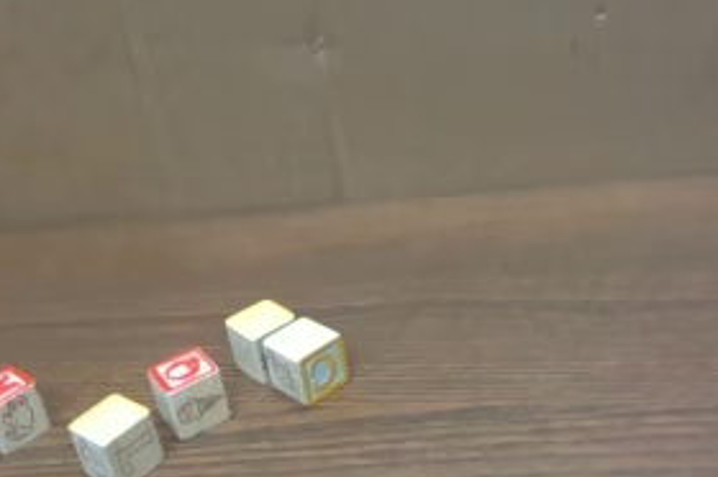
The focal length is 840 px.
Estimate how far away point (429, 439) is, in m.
0.381
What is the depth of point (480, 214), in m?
0.577
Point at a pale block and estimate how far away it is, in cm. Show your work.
Position in the image: (114, 432)
Opposite edges: (92, 407), (143, 474)
Size in the image = sqrt((143 - 92)**2 + (474 - 407)**2) = 84 px
True size ~ 4.0 cm
Distance = focal length * true size / size in the image = 840 * 4.0 / 84 = 40.0 cm
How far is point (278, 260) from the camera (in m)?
0.577
